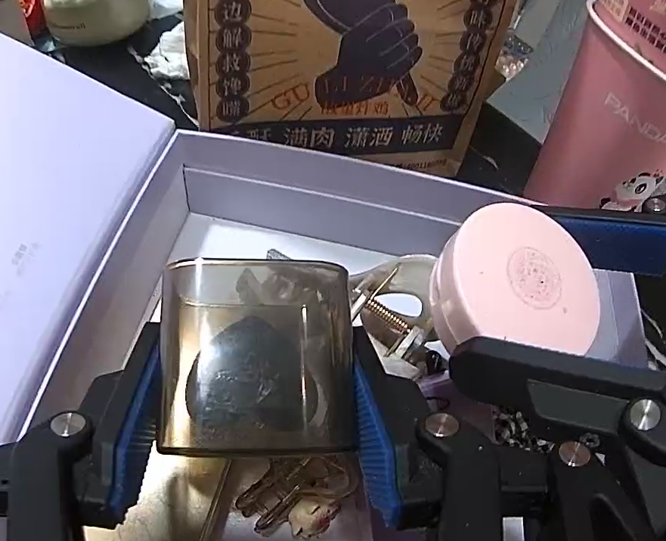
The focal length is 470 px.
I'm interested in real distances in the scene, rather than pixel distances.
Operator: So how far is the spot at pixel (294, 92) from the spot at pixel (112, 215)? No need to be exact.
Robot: ~10 cm.
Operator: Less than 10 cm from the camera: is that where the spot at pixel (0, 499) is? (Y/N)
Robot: Y.
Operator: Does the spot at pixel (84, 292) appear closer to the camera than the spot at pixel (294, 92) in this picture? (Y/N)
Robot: Y.
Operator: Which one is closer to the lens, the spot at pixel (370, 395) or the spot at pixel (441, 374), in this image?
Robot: The spot at pixel (370, 395).
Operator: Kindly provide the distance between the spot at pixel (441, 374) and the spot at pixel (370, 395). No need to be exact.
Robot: ~7 cm.
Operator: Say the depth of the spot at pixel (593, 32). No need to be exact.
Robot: ~17 cm.
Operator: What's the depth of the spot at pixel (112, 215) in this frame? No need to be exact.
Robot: ~16 cm.
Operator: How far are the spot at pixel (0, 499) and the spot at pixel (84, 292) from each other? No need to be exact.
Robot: ~9 cm.
